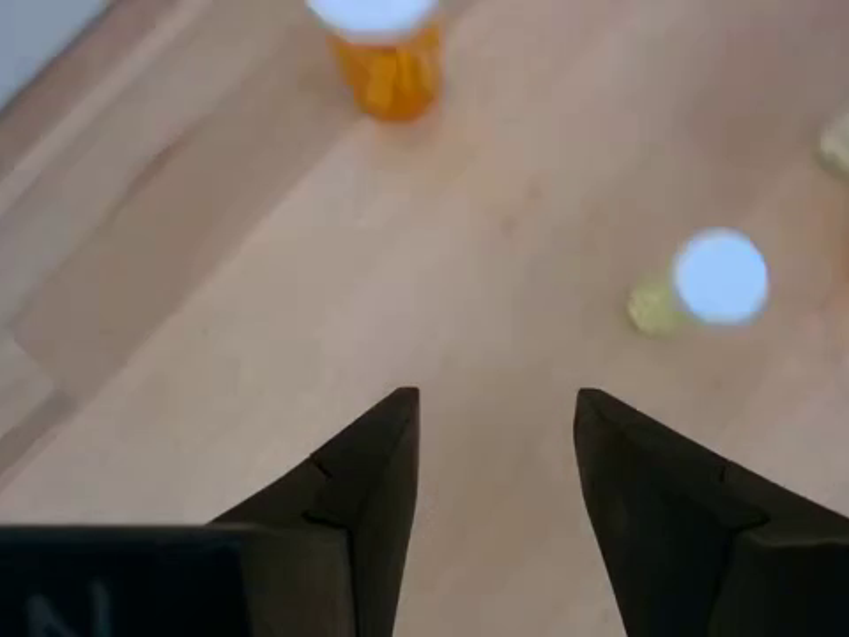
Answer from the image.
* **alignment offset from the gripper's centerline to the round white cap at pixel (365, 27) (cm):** 3.4 left; 8.1 up
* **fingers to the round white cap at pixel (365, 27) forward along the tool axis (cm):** 9.4
